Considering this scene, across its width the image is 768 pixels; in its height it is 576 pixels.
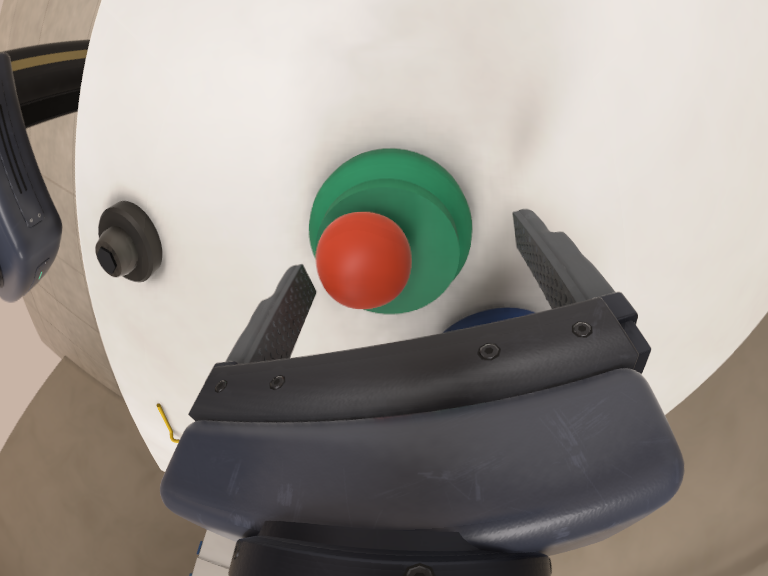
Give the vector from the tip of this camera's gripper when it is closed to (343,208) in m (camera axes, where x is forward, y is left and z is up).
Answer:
(-0.009, 0.031, 0.021)

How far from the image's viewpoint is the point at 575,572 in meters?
0.837

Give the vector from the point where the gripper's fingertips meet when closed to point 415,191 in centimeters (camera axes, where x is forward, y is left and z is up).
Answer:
(-1.4, -0.3, 2.8)

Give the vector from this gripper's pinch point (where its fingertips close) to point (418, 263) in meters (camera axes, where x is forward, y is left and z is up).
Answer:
(0.005, -0.006, -0.005)

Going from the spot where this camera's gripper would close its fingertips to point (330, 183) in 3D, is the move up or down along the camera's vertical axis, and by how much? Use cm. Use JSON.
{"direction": "up", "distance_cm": 3.9}

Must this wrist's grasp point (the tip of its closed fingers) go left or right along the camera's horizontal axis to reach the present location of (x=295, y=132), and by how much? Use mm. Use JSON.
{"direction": "left", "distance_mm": 64}

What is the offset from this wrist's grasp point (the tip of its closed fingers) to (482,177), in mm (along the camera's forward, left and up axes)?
(16, -47, 49)

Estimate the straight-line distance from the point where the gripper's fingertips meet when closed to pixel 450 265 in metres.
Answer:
0.024

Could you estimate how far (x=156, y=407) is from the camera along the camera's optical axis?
0.406 metres

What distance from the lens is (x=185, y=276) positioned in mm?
232

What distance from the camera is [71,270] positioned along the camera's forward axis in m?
1.326

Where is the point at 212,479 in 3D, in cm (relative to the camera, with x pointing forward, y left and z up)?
(5.0, 3.6, -4.1)

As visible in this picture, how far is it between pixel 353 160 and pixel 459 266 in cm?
8.6

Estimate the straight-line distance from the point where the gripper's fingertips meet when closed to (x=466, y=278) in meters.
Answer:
0.074

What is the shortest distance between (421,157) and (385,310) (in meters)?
0.089

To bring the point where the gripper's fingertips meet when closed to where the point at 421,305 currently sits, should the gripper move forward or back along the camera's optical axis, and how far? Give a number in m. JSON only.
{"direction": "forward", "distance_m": 0.021}

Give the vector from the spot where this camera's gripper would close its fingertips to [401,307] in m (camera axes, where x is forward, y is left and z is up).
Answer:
(0.023, 0.002, -0.029)

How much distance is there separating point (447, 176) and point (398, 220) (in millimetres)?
40

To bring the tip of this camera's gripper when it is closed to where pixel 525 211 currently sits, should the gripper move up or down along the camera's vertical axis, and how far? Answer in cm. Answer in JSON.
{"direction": "up", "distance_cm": 1.8}

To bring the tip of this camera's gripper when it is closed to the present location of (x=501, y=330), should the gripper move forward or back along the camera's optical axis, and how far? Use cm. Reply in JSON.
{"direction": "back", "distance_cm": 9.2}
